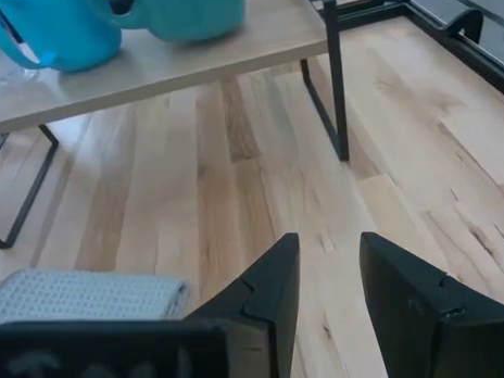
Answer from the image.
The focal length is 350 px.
> If the end effector wanted to touch the teal mug at pixel (191,13), how should it shift along each of its own axes?
[a] 10 cm right, 9 cm up, 24 cm forward [b] 10 cm right, 9 cm down, 24 cm forward [c] 10 cm left, 9 cm down, 24 cm forward [d] 10 cm left, 9 cm up, 24 cm forward
[d] 10 cm left, 9 cm up, 24 cm forward
